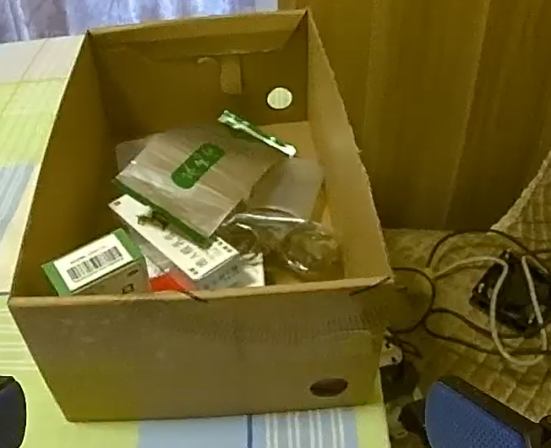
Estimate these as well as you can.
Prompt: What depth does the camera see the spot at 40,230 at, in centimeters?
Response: The camera is 38.6cm from the spot at 40,230.

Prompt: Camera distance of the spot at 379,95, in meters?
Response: It's roughly 0.926m from the lens.

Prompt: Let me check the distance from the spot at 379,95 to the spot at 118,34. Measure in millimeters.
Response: It's about 476mm.

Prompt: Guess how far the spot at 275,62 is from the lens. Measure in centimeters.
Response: I'd estimate 59.6cm.

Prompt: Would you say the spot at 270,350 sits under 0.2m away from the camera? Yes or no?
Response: no

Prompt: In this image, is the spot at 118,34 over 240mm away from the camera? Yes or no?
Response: yes

